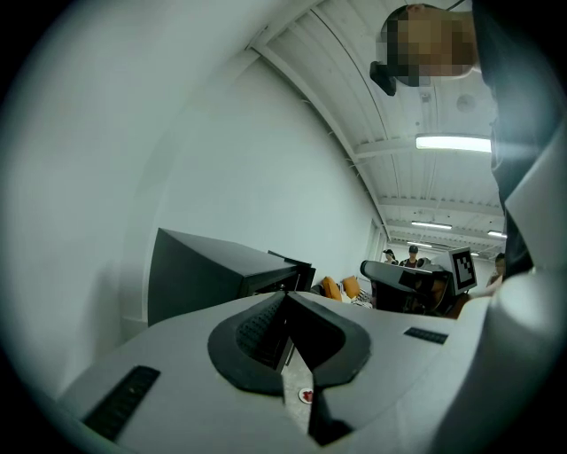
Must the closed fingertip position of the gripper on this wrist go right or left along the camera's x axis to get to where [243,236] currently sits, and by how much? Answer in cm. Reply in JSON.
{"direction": "left", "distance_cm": 32.3}

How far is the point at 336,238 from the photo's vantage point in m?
1.917

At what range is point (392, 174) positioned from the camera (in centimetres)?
215.5

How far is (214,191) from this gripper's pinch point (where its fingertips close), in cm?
92.5

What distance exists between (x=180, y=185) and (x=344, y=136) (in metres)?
2.149

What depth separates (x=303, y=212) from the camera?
142.7cm

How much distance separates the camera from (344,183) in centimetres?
195.6

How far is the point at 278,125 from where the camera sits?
1.108m

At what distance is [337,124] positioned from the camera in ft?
5.137

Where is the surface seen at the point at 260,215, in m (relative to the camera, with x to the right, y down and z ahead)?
(-0.188, -0.090, 1.101)

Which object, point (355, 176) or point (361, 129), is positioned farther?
point (355, 176)

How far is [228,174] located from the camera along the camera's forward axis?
2.910 feet

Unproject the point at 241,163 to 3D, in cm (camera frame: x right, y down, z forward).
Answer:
(-31.9, -47.9, 93.8)

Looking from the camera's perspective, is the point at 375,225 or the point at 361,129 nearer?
the point at 361,129

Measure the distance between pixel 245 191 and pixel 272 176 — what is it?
0.293 meters

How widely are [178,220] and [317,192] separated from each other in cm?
140.2

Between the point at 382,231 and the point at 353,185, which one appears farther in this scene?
the point at 382,231

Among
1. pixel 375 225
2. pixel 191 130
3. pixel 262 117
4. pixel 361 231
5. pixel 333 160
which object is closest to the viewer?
pixel 191 130

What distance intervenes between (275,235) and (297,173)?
0.674 m

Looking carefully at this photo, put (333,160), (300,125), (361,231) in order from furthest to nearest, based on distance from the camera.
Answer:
(361,231), (333,160), (300,125)

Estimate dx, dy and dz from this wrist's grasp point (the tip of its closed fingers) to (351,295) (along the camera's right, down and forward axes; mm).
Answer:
(1187, 1167, 1959)

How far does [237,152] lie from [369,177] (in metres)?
2.796

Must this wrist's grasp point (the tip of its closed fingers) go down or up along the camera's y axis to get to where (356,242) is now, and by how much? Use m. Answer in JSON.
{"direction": "down", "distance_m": 0.256}

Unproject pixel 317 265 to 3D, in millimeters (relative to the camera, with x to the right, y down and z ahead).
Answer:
(451, 516, 1708)

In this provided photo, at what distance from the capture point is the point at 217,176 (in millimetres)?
842

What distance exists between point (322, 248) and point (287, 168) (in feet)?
3.557

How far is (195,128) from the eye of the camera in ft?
2.242
